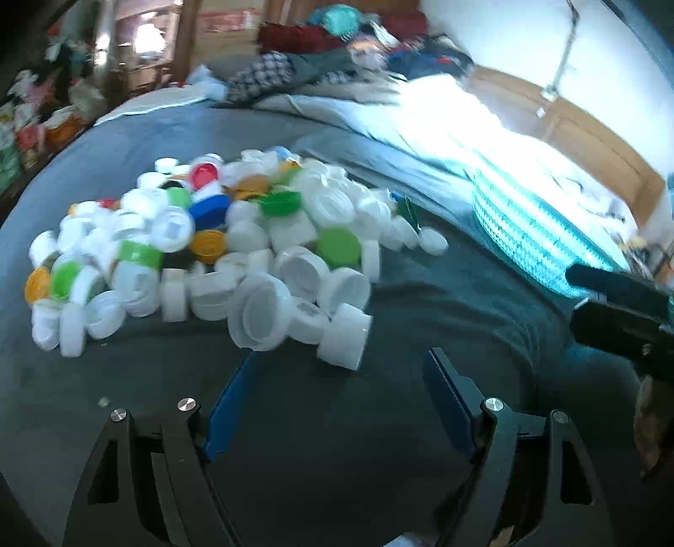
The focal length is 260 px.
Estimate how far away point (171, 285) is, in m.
0.124
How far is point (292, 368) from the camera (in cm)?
13.8
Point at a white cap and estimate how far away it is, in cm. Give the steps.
Location: (343, 339)
Edge pixels: (335, 366), (355, 307)
Size in pixels = sqrt((355 - 335)^2 + (366 - 307)^2) = 62 px
Physical size: about 3.3 cm
Distance = focal length * physical size / size in pixels = 260 * 3.3 / 62 = 13.8 cm
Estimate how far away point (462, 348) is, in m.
0.176
